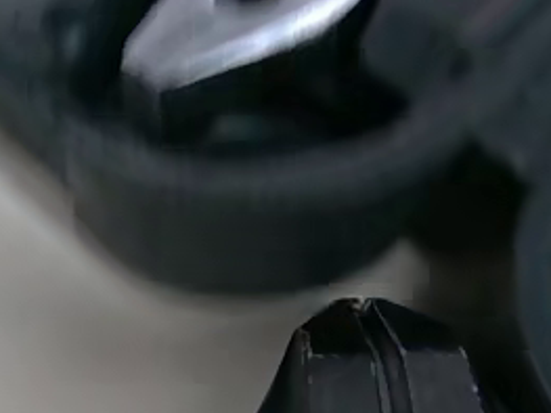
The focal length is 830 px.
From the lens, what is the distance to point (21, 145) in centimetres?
8.0

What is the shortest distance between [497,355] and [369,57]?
0.117ft

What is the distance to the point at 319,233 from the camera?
78 millimetres

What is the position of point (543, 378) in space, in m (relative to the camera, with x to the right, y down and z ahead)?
(0.022, 0.014, 0.066)

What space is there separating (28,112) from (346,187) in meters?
0.030

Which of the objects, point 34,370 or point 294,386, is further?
point 34,370

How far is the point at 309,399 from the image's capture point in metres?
0.068

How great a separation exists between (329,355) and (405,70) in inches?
1.27

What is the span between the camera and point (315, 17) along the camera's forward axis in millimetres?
90

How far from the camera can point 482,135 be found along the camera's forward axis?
78mm

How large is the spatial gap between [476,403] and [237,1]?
51 mm

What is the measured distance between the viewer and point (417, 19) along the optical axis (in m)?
0.090

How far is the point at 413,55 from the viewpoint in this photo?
0.291 ft

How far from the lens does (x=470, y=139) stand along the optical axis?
0.257ft

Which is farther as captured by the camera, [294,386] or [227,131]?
[227,131]

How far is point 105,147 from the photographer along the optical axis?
73 millimetres

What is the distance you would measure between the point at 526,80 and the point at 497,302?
0.023 meters

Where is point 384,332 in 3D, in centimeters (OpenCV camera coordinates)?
(1.1, 1.2, 8.1)

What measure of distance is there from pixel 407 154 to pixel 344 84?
2.1cm

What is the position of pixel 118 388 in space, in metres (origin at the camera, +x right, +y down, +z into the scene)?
(-0.018, 0.021, 0.096)
